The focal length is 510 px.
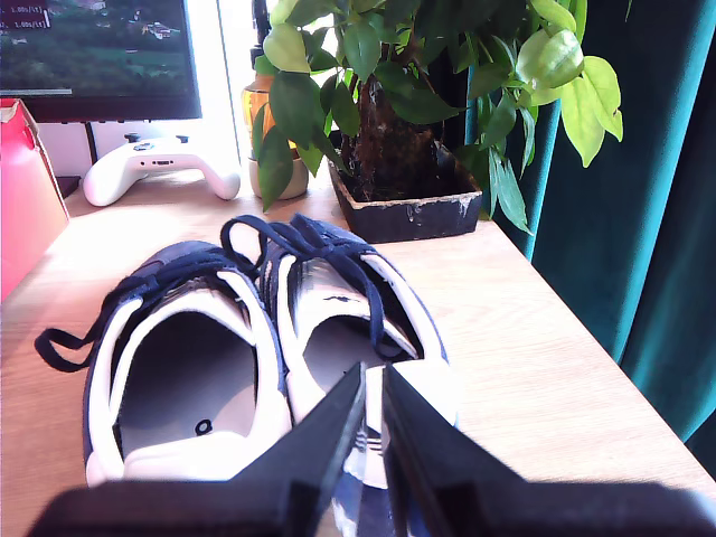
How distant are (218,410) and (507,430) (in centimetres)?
15.3

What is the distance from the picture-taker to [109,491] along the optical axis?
56 mm

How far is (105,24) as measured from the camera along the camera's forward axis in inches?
14.91

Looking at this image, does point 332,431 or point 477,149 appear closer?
point 332,431

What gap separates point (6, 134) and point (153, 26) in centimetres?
12.9

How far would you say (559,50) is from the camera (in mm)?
341

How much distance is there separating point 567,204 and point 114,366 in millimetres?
515

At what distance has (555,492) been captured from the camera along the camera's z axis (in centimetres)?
5.6

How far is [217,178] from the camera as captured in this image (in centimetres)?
52.6

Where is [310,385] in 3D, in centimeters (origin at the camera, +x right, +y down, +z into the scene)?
(-2.2, 4.8, 20.7)

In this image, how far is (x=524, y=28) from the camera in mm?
392

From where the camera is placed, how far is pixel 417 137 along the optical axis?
1.616ft

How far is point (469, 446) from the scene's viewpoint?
8.8 centimetres

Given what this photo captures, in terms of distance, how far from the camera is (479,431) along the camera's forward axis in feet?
0.91

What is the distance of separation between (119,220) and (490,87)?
36.1 centimetres

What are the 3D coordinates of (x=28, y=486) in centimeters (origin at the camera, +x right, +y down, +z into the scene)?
(-16.5, 10.7, 24.9)

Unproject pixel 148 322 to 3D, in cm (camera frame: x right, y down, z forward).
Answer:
(-9.4, 2.3, 22.1)

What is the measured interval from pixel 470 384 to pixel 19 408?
0.26m

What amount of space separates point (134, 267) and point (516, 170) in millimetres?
387

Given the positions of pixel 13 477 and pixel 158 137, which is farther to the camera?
pixel 158 137

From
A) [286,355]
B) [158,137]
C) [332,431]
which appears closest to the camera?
[332,431]

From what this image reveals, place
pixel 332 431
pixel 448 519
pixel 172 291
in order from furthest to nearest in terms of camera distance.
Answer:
pixel 172 291
pixel 332 431
pixel 448 519
